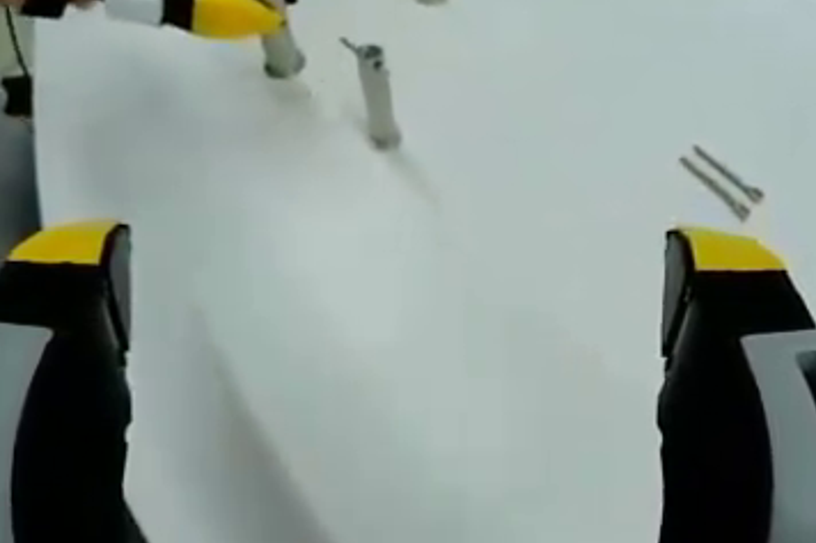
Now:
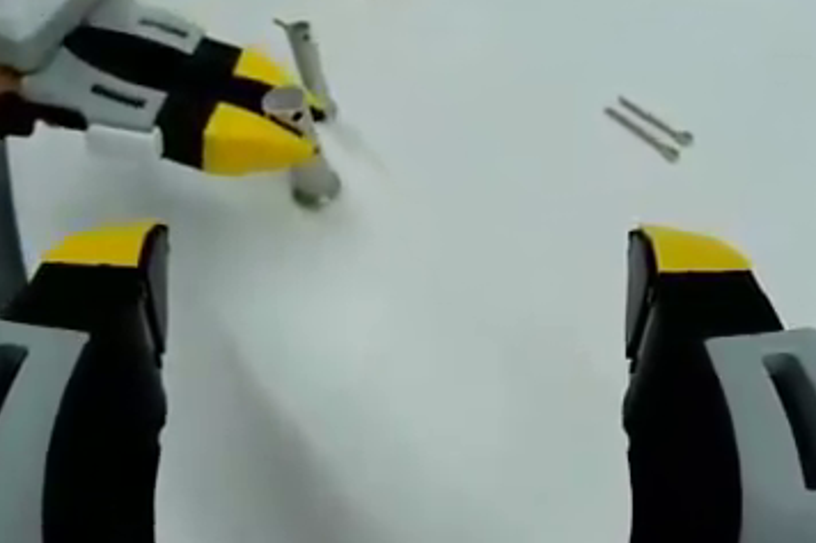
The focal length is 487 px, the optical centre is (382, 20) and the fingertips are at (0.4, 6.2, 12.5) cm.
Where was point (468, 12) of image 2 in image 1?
[538, 35]
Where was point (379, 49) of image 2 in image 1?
[442, 62]
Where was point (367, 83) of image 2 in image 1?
[428, 99]
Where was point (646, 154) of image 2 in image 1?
[718, 208]
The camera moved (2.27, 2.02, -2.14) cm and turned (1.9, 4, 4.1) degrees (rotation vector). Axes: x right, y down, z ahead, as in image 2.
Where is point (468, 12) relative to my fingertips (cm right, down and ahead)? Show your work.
In image 1: (538, 35)
Lens distortion: too large to triangulate
Depth ≈ 35.9 cm
Right of the camera ≈ 6.5 cm
Down from the camera ≈ -0.6 cm
From the fingertips = (right, down, depth) − fingertips = (6.5, -0.6, 35.9) − (0.4, 6.2, 12.5) = (6.1, -6.8, 23.4) cm
Between the fingers? no
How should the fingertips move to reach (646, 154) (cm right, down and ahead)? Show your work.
In image 1: (718, 208)
Lens distortion: too large to triangulate
Depth ≈ 22.0 cm
Right of the camera ≈ 13.8 cm
Down from the camera ≈ 7.0 cm
From the fingertips = (right, down, depth) − fingertips = (13.8, 7.0, 22.0) − (0.4, 6.2, 12.5) = (13.4, 0.8, 9.5) cm
Between the fingers? no
